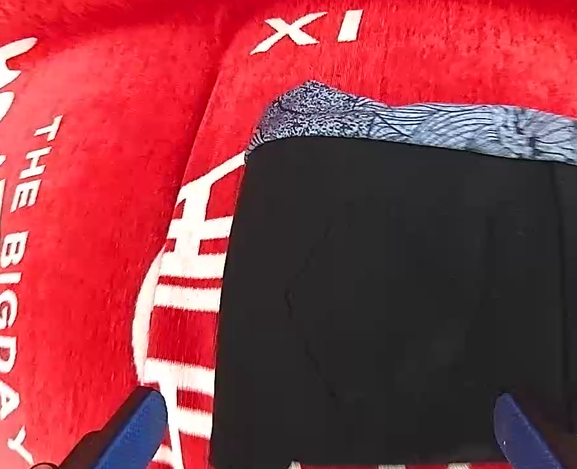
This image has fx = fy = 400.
Estimate the true distance between the blue patterned waistband at [455, 129] and the red plush cover at [81, 248].
28.9 centimeters.
How far does the camera sit from the blue patterned waistband at [455, 129]?
19.1 centimeters.
From where this photo was taken, how far away is the red plush cover at [81, 248]?
30.1 centimeters.
